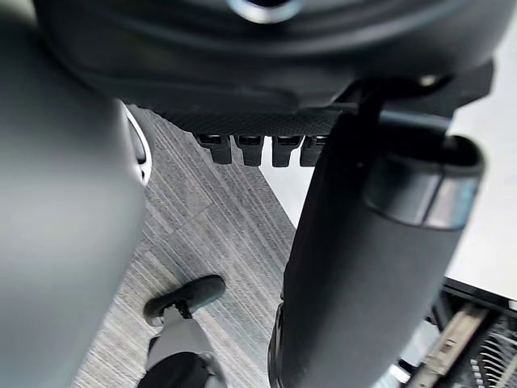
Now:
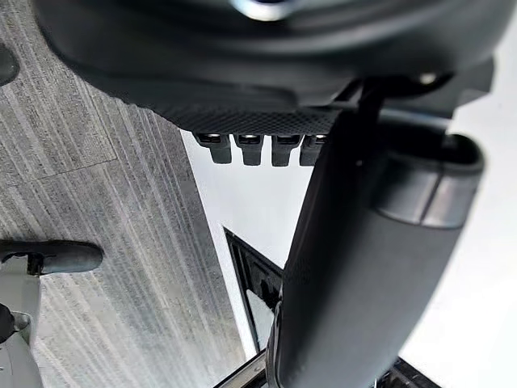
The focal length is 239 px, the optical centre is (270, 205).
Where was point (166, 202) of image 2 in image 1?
[259, 226]
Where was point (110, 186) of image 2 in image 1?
[214, 227]
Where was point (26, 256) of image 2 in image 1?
[173, 305]
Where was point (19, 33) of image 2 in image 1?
hidden
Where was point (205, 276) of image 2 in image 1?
hidden
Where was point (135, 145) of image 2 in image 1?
[223, 185]
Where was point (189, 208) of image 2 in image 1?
[279, 226]
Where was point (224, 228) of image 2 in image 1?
hidden
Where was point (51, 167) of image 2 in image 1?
[169, 226]
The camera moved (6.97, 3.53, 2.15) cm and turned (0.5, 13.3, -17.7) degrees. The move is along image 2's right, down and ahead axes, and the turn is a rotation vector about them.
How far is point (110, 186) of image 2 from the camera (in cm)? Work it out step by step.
Same point in image 1: (214, 227)
Lens distortion: small
With the camera's turn undone = (214, 227) rotated by (-0.5, -13.3, 17.7) degrees = (147, 202)
Shift in x = 147 - 110 = 37 px
Pixels from centre = 147 - 270 = -123 px
Depth = (focal length × move right - pixels from centre × move ahead) / shift = (239 × 6.97 - (-123) × 2.15) / 37 = (1665.83 - (-264.45)) / 37 = 1930.28 / 37 = 52.2 cm
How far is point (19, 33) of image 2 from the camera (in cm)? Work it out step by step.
Same point in image 1: hidden, so can't triangulate
Estimated depth ≈ 38.5 cm
